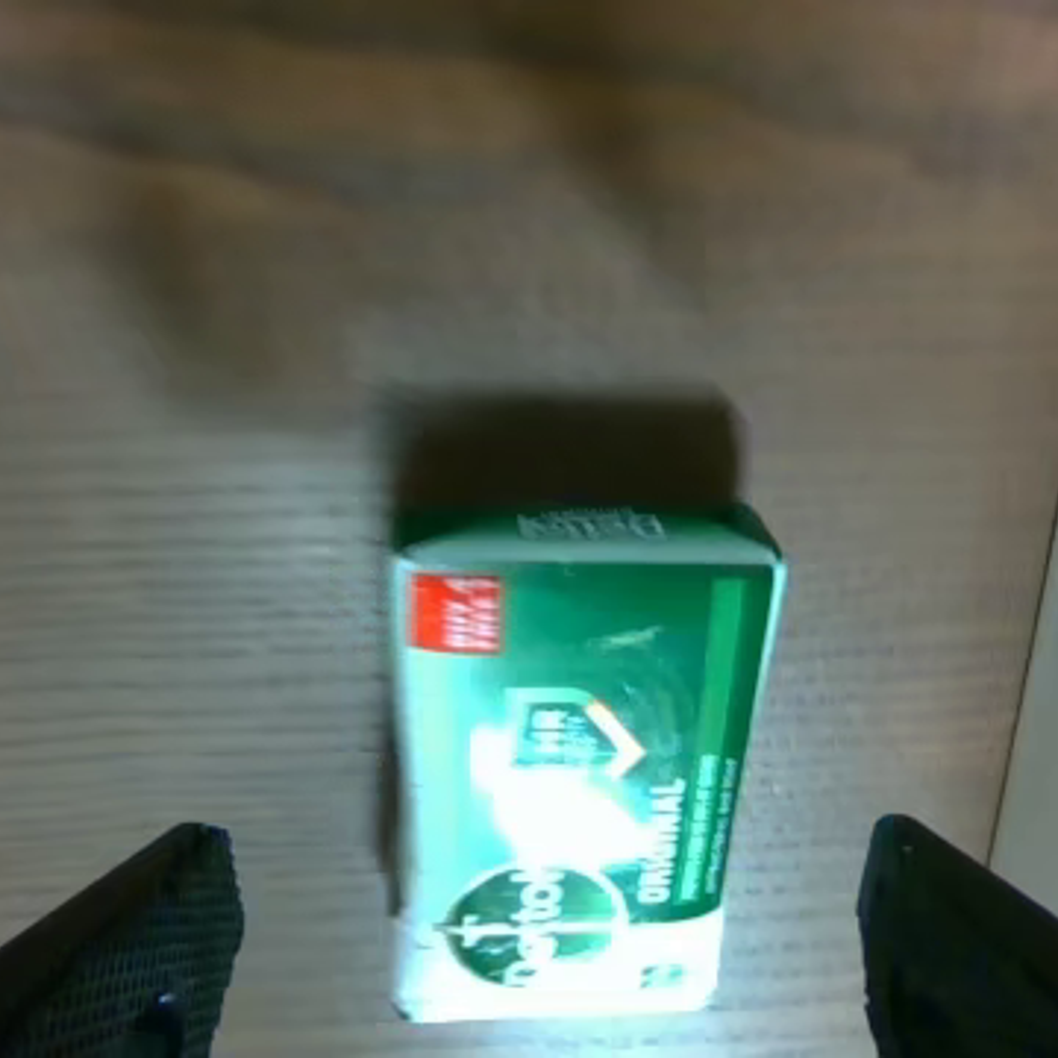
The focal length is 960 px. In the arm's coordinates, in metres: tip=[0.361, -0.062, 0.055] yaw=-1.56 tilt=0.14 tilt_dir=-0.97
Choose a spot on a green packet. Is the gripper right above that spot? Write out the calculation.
Green packet: pixel (586, 618)
Spot straight below the gripper: (486, 674)
Error right in the picture ≈ 0.014 m
Error up in the picture ≈ 0.007 m
Picture right, in the arm's axes = (cos(yaw), sin(yaw)) = (cos(-1.56), sin(-1.56)) = (0.011, -1.000)
Picture up, in the arm's axes = (-sin(yaw), cos(yaw)) = (1.000, 0.011)
Move = error right × picture right + error up × picture up = 0.014 × (0.011, -1.000) + 0.007 × (1.000, 0.011) = (0.007, -0.014) m
Goal = tip + move = (0.361, -0.062) + (0.007, -0.014) = (0.368, -0.076) m
Distance to move = √(0.007² + (-0.014)²) = 0.016 m
Lined up (within 0.02 m)? 0.016 < 0.02, so yes
